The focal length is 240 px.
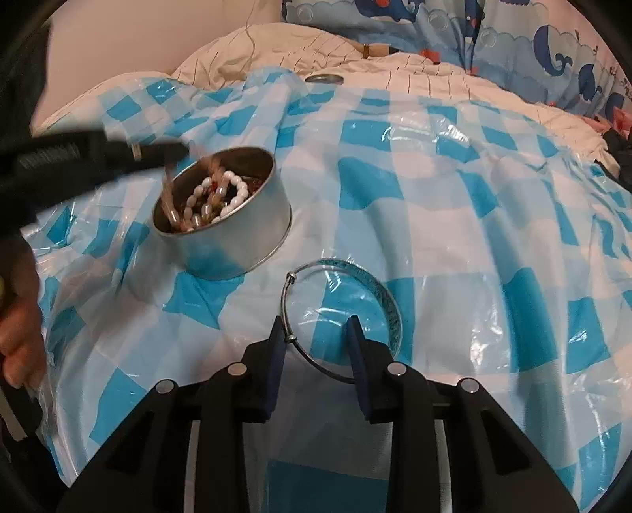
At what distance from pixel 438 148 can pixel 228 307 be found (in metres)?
0.260

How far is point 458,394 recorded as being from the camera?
2.43 inches

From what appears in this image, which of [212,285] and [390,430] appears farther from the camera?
[212,285]

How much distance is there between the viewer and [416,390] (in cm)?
6.5

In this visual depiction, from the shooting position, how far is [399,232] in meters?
0.140

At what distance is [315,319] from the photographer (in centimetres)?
12.3

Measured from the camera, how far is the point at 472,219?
0.451 ft

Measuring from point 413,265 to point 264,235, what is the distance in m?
0.091

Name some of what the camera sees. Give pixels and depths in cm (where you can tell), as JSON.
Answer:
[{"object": "white bead bracelet", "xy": [233, 193]}, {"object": "thin silver bangle", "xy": [290, 307]}, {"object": "cream quilt", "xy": [300, 43]}, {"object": "round metal tin", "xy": [233, 240], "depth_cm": 13.6}, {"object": "wider patterned bangle", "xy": [389, 304]}, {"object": "blue-and-white checked plastic sheet", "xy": [454, 205], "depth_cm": 14.8}]

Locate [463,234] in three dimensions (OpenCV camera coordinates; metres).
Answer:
(0.091, -0.019, 0.131)

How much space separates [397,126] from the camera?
24.4 cm

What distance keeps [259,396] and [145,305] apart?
12.9 centimetres

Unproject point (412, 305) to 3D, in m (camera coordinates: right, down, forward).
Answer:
(0.050, 0.021, 0.119)

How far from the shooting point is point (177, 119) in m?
0.371

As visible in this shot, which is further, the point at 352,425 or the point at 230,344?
the point at 230,344

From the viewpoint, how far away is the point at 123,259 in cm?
15.8

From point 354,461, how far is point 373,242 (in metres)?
0.122

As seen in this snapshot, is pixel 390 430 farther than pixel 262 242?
No
